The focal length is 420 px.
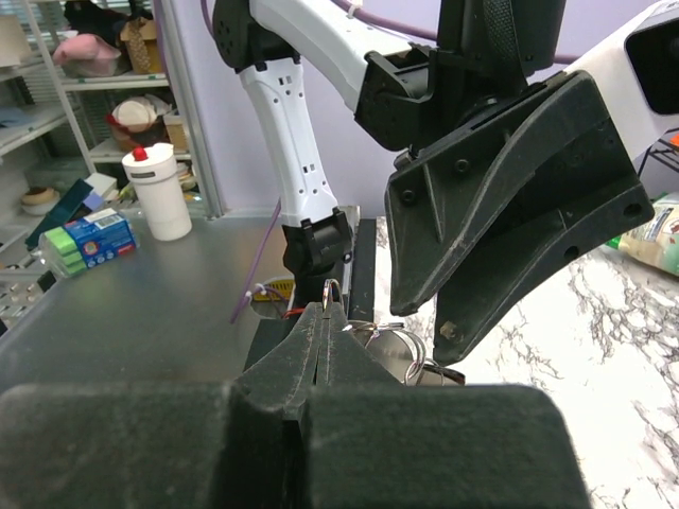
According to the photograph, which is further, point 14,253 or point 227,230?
point 14,253

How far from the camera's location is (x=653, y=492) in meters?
0.386

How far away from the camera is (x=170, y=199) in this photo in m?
0.760

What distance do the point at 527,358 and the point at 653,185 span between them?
0.506m

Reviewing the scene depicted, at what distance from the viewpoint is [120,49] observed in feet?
6.850

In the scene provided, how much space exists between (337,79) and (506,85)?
0.159m

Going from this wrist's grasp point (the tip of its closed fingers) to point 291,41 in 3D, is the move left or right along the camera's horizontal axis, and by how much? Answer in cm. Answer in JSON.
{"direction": "left", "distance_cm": 4.2}

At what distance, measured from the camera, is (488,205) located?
16.8 cm

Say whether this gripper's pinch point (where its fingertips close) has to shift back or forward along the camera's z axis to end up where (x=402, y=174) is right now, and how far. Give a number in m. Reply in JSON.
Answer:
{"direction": "forward", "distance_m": 0.057}

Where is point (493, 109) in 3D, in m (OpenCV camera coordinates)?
(0.073, -0.070, 0.198)

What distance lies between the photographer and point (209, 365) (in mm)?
541

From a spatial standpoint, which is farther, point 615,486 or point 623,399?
point 623,399

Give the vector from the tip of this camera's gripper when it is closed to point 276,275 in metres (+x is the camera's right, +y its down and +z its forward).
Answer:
(-0.104, 0.011, 0.548)

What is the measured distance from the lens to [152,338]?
1.927ft

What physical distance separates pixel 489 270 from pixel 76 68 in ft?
8.322

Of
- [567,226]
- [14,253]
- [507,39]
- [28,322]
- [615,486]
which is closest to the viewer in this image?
[567,226]

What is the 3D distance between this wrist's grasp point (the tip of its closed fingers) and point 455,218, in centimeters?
7.0

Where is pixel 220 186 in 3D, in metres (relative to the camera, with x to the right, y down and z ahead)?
(-0.251, -0.146, 0.856)

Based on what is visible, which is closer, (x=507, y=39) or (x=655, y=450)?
(x=507, y=39)

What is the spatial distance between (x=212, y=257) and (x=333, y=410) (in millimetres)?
753

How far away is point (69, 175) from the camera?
2.503m

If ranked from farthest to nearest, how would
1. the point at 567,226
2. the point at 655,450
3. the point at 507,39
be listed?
the point at 655,450 > the point at 507,39 > the point at 567,226

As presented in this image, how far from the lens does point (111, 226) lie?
73.3 cm

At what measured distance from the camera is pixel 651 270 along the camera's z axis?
64.9 cm

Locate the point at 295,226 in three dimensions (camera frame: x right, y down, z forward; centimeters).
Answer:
(-5.9, -3.9, 52.9)

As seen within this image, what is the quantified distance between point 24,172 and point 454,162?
315.6 cm

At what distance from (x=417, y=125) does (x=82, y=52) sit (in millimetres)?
2295
